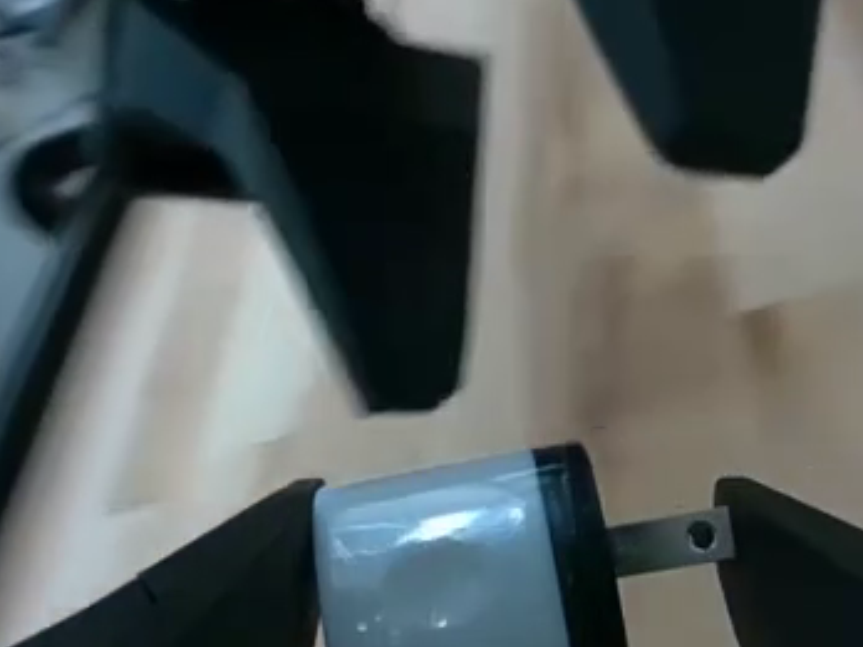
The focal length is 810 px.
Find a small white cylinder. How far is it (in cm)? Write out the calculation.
Location: (447, 581)
Edge pixels: (319, 599), (732, 541)
Size in the image = sqrt((732 - 319)^2 + (599 - 541)^2) = 417 px
Real size ≈ 5.1 cm
Distance from the camera = focal length * real size / size in the image = 810 * 5.1 / 417 = 9.9 cm
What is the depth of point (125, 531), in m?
0.268
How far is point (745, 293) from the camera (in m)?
0.198
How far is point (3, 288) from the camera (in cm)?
265.2
